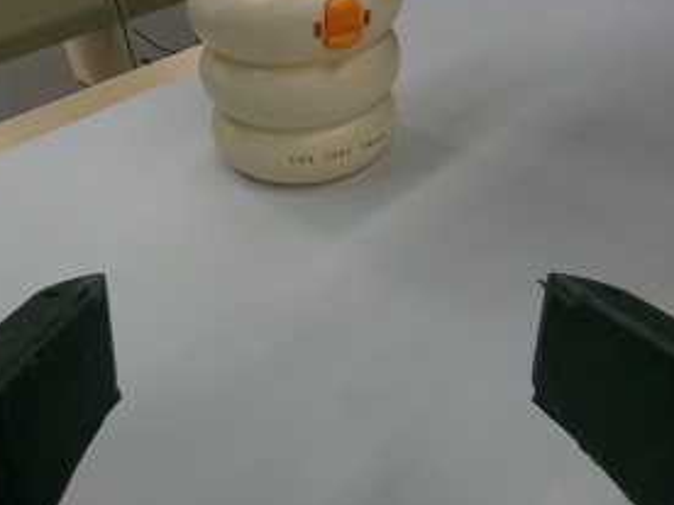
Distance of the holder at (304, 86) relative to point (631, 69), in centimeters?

My estimate is 26.1 cm.

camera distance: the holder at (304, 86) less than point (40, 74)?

Yes.

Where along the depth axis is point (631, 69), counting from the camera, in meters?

Roughly 0.382 m.

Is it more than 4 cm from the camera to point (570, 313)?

Yes.

